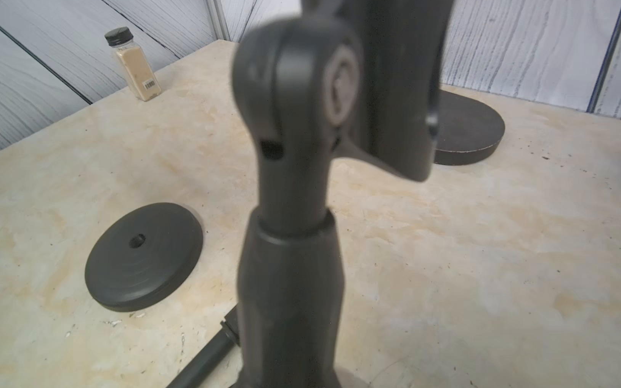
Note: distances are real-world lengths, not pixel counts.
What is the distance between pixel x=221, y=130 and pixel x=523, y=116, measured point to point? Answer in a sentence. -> The vector from pixel x=221, y=130 to pixel x=523, y=116 has a length of 0.413m.
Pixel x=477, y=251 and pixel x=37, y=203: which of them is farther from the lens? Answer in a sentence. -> From the camera's viewpoint, the farther of pixel x=477, y=251 and pixel x=37, y=203 is pixel x=37, y=203.
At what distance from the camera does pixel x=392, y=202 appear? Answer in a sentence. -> The range from the camera to pixel x=392, y=202 is 0.279m.
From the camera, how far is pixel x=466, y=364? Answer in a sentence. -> The range from the camera to pixel x=466, y=364 is 0.182m.
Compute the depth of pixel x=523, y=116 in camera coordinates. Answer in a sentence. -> From the look of it, pixel x=523, y=116 is 0.360m from the camera.
